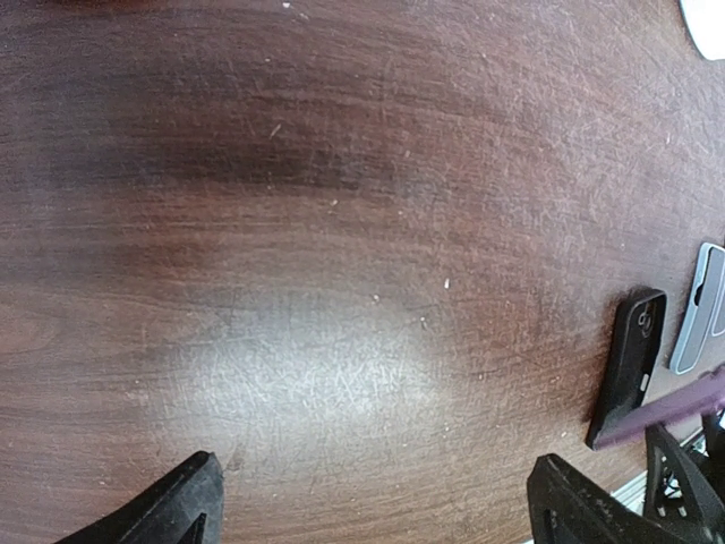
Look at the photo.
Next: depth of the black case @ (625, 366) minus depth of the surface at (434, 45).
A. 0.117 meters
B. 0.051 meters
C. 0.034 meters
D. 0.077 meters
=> A
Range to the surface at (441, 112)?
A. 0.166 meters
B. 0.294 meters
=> A
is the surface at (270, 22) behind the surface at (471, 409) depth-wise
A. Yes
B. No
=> B
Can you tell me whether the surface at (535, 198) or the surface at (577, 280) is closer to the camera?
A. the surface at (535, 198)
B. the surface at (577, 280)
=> A
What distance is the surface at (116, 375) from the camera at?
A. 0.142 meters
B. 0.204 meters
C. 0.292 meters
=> A
